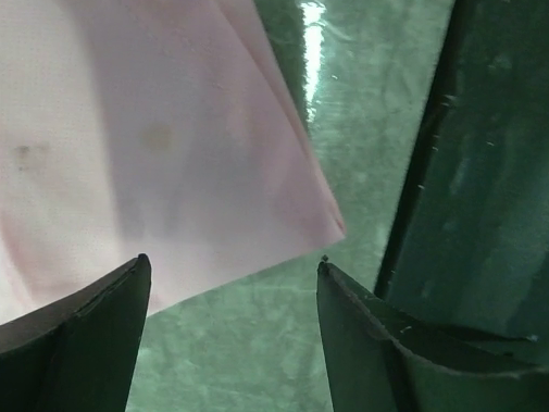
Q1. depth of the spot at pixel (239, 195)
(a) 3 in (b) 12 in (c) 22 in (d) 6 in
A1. (d) 6 in

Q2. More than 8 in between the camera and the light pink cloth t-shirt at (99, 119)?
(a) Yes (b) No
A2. (b) No

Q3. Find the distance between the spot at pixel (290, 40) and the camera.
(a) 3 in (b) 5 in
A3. (b) 5 in

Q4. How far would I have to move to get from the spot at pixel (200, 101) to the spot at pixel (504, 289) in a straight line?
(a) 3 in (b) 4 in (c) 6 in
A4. (c) 6 in

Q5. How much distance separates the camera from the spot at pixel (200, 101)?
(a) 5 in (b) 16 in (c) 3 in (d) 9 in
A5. (a) 5 in

